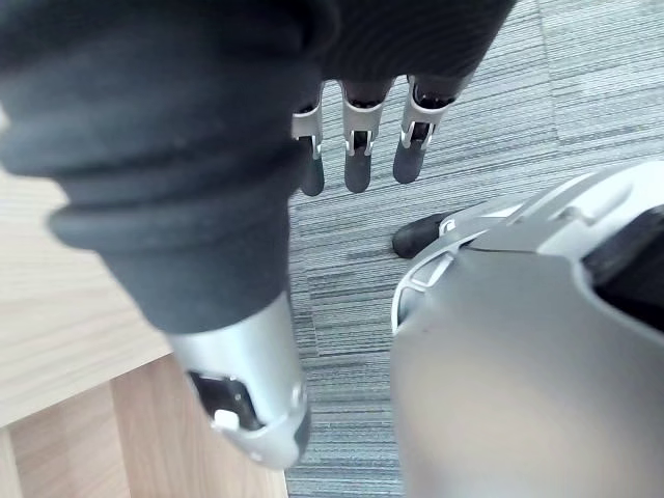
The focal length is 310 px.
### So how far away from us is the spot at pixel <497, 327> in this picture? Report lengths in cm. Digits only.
10

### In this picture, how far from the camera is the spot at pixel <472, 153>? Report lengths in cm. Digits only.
55

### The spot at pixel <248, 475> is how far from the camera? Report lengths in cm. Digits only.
63

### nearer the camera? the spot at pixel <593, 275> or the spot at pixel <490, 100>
spot at pixel <593, 275>

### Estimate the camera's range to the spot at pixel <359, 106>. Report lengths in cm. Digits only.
14

